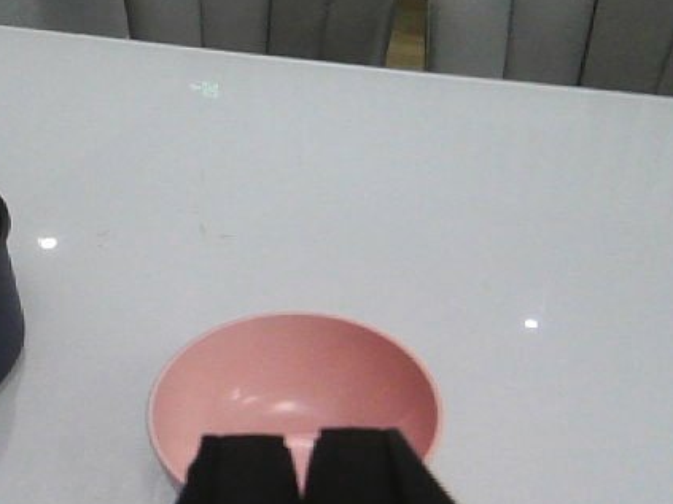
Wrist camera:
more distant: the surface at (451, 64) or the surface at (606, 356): surface at (451, 64)
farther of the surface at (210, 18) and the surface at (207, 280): surface at (210, 18)
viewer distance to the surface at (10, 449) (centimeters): 40
